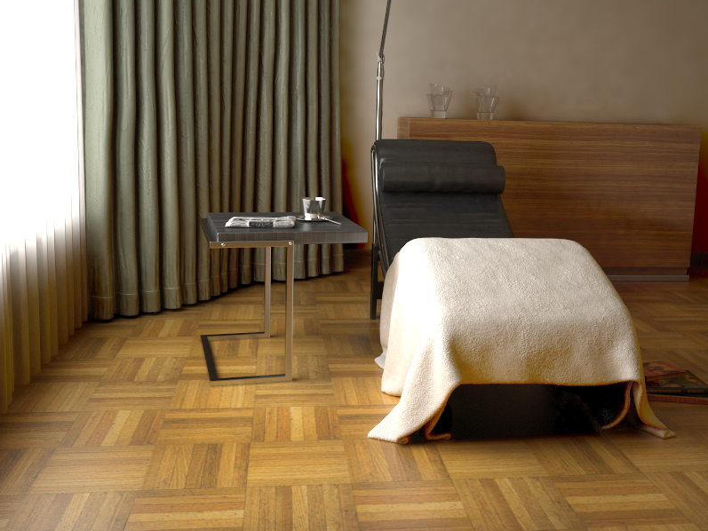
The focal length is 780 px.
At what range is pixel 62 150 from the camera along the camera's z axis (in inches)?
112

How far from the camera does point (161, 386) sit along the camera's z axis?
267 centimetres

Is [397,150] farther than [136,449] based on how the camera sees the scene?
Yes

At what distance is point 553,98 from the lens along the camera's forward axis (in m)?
4.65

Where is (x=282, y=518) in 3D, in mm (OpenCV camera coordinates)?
(-162, 580, 1853)

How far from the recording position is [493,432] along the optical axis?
2343mm

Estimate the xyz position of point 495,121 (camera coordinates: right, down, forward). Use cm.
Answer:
(77, -78, 420)

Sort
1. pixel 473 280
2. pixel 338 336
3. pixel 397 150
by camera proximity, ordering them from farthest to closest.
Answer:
1. pixel 397 150
2. pixel 338 336
3. pixel 473 280

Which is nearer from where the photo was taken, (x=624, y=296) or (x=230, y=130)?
(x=230, y=130)

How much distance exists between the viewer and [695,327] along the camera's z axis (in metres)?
3.53

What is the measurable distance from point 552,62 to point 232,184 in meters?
2.09

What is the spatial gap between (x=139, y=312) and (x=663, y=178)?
290 centimetres

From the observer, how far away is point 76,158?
3.07 meters

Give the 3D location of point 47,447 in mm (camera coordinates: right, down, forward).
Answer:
(-834, 492, 2207)

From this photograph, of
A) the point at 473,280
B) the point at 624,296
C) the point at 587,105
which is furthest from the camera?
the point at 587,105

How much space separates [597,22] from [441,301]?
3033 mm

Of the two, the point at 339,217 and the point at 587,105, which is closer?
the point at 339,217

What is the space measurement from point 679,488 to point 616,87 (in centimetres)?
322

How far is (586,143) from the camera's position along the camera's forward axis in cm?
427

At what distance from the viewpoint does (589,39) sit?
4.59 m

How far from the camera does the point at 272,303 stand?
3.81 meters

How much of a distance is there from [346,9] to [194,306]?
6.36 ft

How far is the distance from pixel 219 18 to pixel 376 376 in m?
1.87
